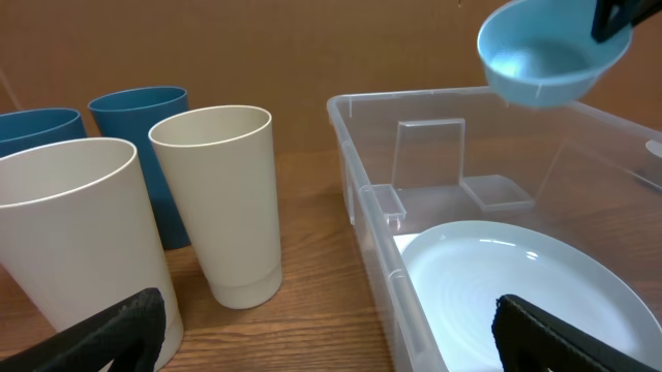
Input: How much lateral travel brings the tool tip in line with the container at [453, 156]? A rough figure will do. Write numbers in words.
Output: one hundred sixty-eight millimetres right
Input: By how much should the gripper move forward to bring its tips level with the container at [453, 156]? A rough figure will do. Write numbers in words.
Output: three hundred sixty-nine millimetres
Input: how far do the fingers have to go forward to get to the plate at [474, 259]
A rough figure will do. Write numbers in words.
Output: one hundred ninety millimetres
Input: How far do the fingertips need to slide left or right to match up with the plate at [474, 259]? A rough figure will do. Write numbers in words.
Output: one hundred thirty-eight millimetres right
